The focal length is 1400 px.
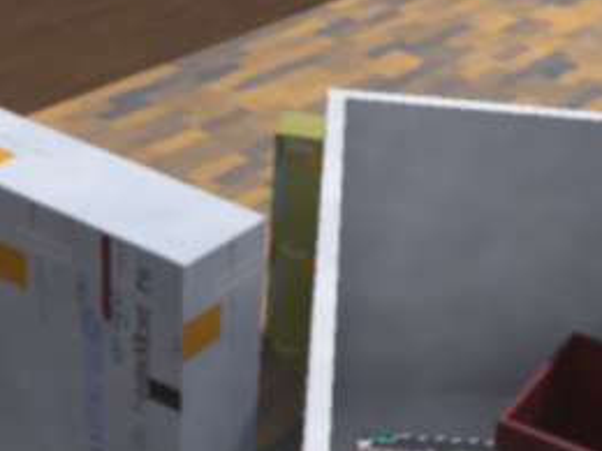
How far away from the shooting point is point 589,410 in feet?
3.056

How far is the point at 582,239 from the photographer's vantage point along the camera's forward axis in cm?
90.4

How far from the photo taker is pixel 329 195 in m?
0.750

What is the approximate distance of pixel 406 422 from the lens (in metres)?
0.937

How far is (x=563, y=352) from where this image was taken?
0.897m

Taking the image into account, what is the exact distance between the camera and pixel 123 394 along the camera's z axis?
64.0cm

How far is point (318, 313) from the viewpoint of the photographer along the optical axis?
0.646 m

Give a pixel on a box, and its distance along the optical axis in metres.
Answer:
(82, 387), 0.656 metres

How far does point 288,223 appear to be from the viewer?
95.0cm
